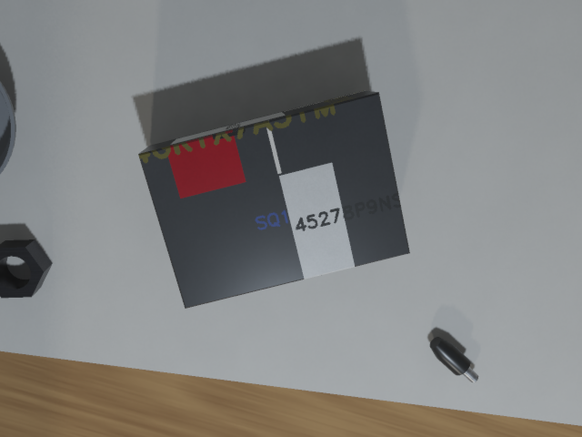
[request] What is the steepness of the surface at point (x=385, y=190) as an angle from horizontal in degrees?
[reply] approximately 0 degrees
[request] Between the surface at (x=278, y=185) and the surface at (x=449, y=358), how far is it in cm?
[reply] approximately 13.4 centimetres
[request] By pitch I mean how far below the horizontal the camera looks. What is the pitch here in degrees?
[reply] approximately 75 degrees
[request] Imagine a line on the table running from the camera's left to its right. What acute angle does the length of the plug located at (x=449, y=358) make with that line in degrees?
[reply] approximately 44 degrees
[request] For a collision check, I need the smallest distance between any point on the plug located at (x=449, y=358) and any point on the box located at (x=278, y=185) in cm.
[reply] approximately 6.2 centimetres
